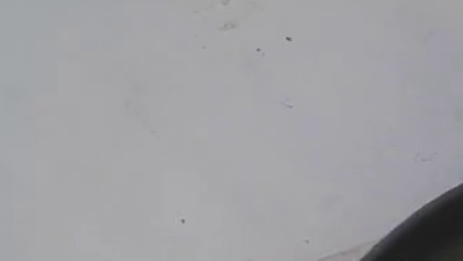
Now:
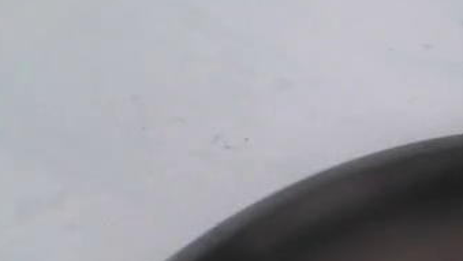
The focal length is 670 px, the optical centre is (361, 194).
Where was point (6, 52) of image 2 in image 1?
[303, 111]
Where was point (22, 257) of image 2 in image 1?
[322, 227]
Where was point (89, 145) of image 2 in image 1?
[349, 163]
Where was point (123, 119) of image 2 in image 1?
[366, 146]
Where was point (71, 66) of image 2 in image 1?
[337, 115]
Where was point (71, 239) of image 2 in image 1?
[344, 217]
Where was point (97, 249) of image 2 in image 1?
[357, 222]
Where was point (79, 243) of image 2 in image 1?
[348, 219]
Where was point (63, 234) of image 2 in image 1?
[340, 214]
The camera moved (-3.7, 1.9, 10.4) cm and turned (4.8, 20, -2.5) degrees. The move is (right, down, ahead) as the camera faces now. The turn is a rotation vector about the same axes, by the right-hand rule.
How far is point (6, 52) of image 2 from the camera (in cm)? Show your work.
Match in image 1: (303, 111)
Lens distortion: too large to triangulate
Depth by eye ≈ 16.8 cm
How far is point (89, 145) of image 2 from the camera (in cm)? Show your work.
Match in image 1: (349, 163)
Lens distortion: small
Corrected for the turn = (349, 163) rotated by (-4.8, -20, 2.5) degrees = (104, 214)
Disparity in y = 214 - 145 = 69 px
Pixels from centre = 214 - 194 = 20 px
Depth = (focal length * move down - pixels from centre * move ahead) / disparity = (670 * 1.9 - 20 * 10.4) / 69 = (1273 - 208) / 69 = 1065 / 69 = 15.4 cm
